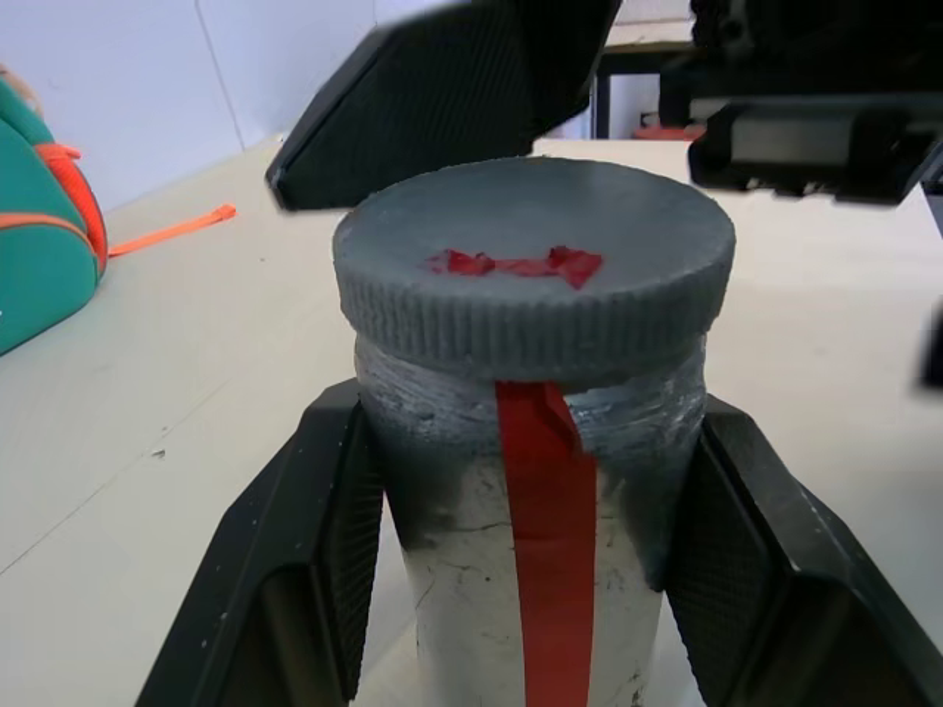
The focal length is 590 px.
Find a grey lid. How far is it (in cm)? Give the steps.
Position in the image: (663, 239)
Opposite edges: (336, 268), (730, 268)
Apparent size = 730 - 336 = 394 px
Actual size: about 4.3 cm
Distance = focal length * actual size / apparent size = 590 * 4.3 / 394 = 6.4 cm
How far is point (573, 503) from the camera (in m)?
0.065
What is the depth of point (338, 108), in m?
0.079
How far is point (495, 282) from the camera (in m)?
0.058
